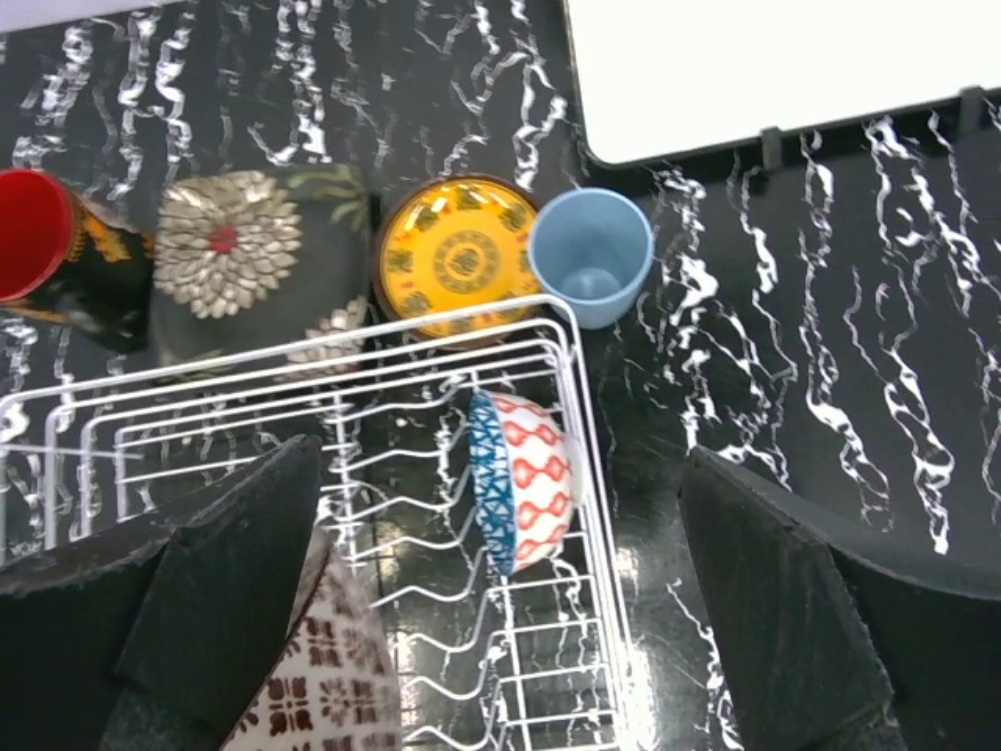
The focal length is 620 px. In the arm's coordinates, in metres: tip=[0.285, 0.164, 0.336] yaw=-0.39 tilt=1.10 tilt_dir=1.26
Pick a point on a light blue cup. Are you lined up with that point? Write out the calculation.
Light blue cup: pixel (591, 260)
Going straight down, the gripper lands at: (565, 497)
Error right in the picture ≈ 0.020 m
Error up in the picture ≈ 0.185 m
Picture right, in the arm's axes = (cos(yaw), sin(yaw)) = (cos(-0.39), sin(-0.39)) = (0.925, -0.380)
Picture up, in the arm's axes = (-sin(yaw), cos(yaw)) = (0.380, 0.925)
Move = error right · picture right + error up · picture up = 0.020 · (0.925, -0.380) + 0.185 · (0.380, 0.925) = (0.089, 0.164) m
New position = tip + move = (0.285, 0.164) + (0.089, 0.164) = (0.374, 0.328) m
Distance to move = √(0.089² + 0.164²) = 0.187 m
Lined up (within 0.02 m)? 0.187 ≥ 0.02, so no
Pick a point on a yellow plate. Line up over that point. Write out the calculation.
Yellow plate: pixel (454, 274)
Going straight down, the gripper lands at: (565, 497)
Error right in the picture ≈ -0.093 m
Error up in the picture ≈ 0.186 m
Picture right, in the arm's axes = (cos(yaw), sin(yaw)) = (cos(-0.39), sin(-0.39)) = (0.925, -0.380)
Picture up, in the arm's axes = (-sin(yaw), cos(yaw)) = (0.380, 0.925)
Move = error right · picture right + error up · picture up = -0.093 · (0.925, -0.380) + 0.186 · (0.380, 0.925) = (-0.015, 0.207) m
New position = tip + move = (0.285, 0.164) + (-0.015, 0.207) = (0.270, 0.371) m
Distance to move = √((-0.015)² + 0.207²) = 0.208 m
Already lined up (within 0.02 m)? 0.208 ≥ 0.02, so no
